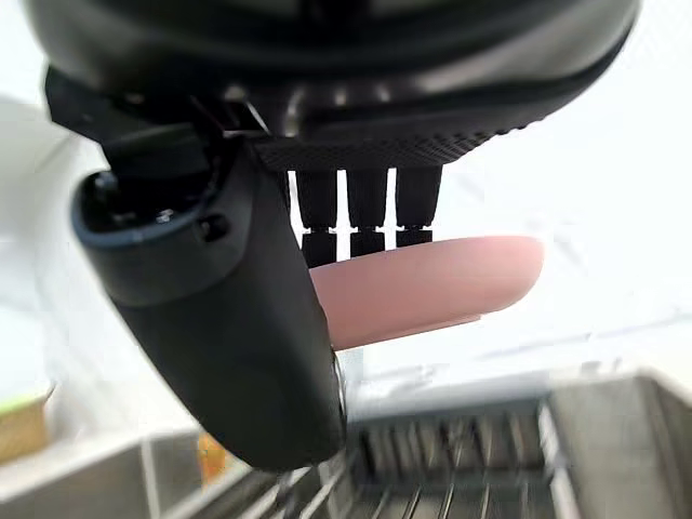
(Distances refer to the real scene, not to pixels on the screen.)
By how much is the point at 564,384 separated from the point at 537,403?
0.088 ft

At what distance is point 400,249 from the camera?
97mm

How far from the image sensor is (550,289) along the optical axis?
39.5 centimetres

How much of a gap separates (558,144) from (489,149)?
3.10 inches

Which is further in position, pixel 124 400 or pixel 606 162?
pixel 124 400

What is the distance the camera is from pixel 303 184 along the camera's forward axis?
117 millimetres

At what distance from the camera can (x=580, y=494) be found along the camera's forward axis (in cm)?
24.6

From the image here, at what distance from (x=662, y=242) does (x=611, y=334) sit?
114mm

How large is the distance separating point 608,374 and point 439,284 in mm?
244

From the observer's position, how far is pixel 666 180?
1.145ft

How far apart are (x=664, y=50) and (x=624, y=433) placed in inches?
16.12

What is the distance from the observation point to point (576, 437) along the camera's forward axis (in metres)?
0.250

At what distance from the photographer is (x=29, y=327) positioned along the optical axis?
3.108ft

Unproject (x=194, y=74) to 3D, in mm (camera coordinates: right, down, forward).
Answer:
(-21, -25, 43)

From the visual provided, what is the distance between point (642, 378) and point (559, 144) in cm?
28.6

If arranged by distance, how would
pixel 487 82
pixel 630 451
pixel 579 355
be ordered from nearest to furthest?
pixel 487 82
pixel 630 451
pixel 579 355

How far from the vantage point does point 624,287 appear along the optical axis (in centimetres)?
36.3

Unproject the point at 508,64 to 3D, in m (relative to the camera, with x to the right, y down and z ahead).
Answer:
(0.021, -0.027, 0.043)

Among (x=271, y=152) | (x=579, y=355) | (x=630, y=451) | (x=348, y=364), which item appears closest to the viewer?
(x=271, y=152)

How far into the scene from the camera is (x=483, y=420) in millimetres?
270

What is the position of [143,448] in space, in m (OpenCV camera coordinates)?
(-0.353, 0.315, 0.555)

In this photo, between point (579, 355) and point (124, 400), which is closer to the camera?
point (579, 355)

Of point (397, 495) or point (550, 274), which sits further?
point (550, 274)
